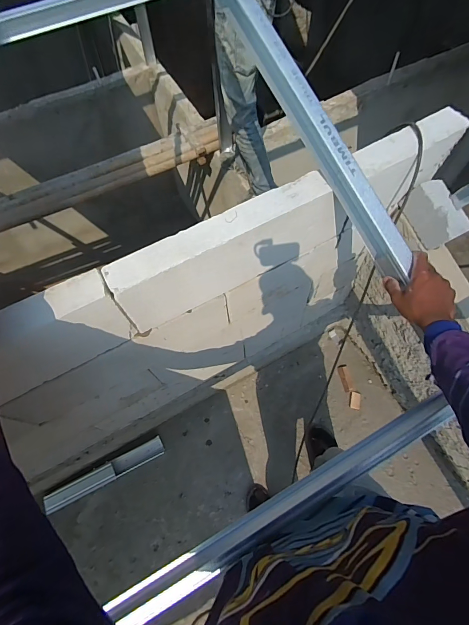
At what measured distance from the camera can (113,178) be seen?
5.895 ft

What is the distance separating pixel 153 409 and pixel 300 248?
2.713 ft

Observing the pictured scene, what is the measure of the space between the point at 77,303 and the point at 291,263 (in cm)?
53.5

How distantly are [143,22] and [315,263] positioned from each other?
216.5 centimetres

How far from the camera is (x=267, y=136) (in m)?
2.073

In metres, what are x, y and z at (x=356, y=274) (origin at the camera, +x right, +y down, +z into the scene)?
(0.466, -0.143, 1.218)

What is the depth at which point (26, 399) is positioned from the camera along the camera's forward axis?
742mm

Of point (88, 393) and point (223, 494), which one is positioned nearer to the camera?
point (88, 393)

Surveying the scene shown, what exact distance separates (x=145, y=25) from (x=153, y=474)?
8.596 feet

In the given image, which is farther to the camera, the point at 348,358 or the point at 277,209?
the point at 348,358

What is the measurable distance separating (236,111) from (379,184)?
79.1 centimetres

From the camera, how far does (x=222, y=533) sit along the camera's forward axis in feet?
1.628

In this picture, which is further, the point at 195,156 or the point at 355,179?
the point at 195,156

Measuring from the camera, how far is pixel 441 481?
4.203ft

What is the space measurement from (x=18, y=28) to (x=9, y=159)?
210.7cm

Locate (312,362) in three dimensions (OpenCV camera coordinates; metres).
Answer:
(0.366, 0.236, 1.510)

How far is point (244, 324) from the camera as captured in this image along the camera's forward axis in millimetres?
1043

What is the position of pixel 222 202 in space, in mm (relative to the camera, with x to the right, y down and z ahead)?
(-79, -744, 2158)

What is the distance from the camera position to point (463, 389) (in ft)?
1.514

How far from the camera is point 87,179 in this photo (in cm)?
178.1

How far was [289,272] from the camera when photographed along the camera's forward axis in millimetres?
910

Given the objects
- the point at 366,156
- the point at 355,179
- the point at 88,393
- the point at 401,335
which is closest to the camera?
the point at 355,179

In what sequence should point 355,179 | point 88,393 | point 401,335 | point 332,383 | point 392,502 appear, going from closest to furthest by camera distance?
point 392,502 < point 355,179 < point 88,393 < point 401,335 < point 332,383
